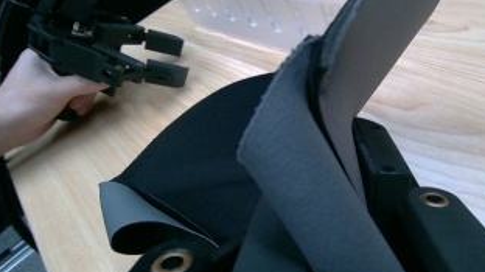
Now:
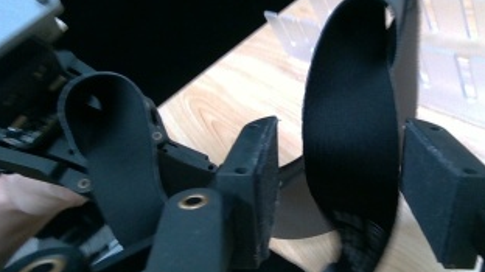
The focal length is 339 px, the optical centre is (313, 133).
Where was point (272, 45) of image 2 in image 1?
[180, 16]
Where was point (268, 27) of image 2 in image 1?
[176, 0]
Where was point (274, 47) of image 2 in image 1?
[181, 17]
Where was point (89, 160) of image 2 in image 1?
moved
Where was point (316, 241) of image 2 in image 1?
hidden
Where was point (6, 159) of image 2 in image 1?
moved
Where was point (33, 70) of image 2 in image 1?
moved
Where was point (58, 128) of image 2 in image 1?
moved
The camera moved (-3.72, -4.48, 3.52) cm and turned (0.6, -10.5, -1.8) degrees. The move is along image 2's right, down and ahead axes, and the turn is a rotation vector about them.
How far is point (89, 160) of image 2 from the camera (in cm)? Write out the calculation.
Match in image 1: it moved, so can't triangulate
Estimated depth ≈ 14.2 cm
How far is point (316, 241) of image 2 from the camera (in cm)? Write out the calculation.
Match in image 1: hidden, so can't triangulate
Estimated depth ≈ 25.1 cm
